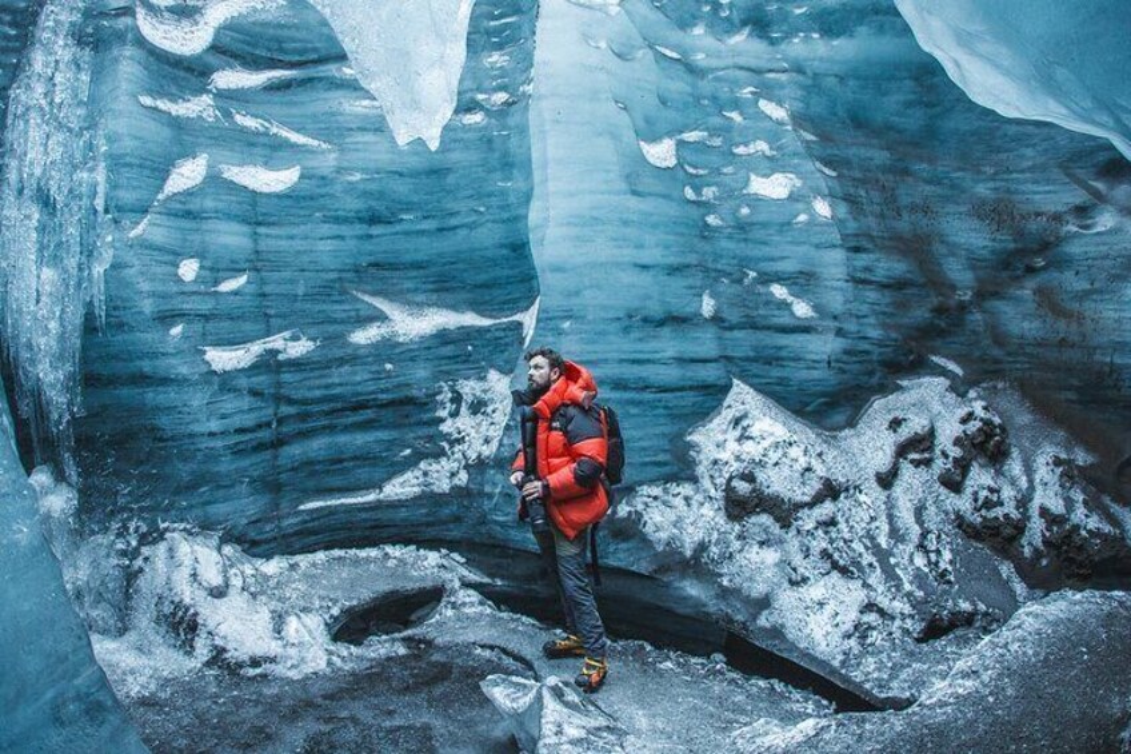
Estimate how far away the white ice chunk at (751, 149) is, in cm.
584.4
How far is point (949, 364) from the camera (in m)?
5.66
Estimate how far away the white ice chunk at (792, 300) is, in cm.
569.5
